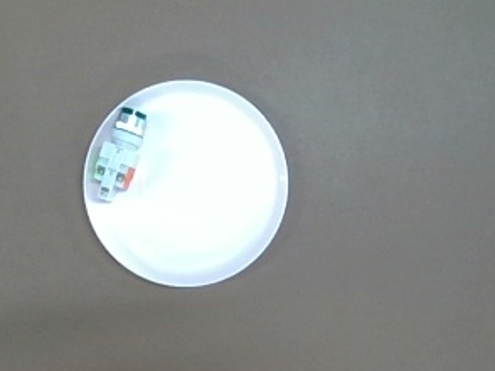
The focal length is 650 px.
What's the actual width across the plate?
18.4 cm

